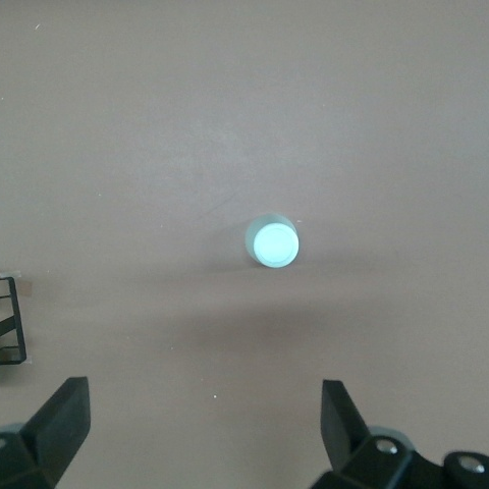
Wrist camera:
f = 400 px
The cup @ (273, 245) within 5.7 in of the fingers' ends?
No

